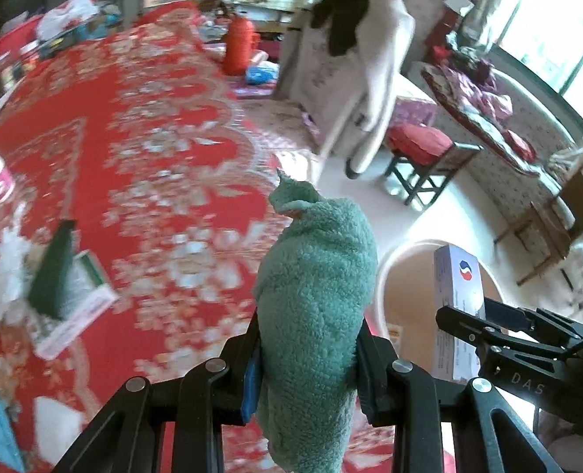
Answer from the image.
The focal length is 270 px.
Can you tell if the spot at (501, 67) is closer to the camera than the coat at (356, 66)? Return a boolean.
False
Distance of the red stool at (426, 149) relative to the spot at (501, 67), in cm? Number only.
236.7
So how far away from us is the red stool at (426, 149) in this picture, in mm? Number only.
1212
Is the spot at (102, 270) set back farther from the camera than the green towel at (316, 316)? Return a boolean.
True
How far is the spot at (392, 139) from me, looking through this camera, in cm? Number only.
132.9
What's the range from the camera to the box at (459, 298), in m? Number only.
0.173
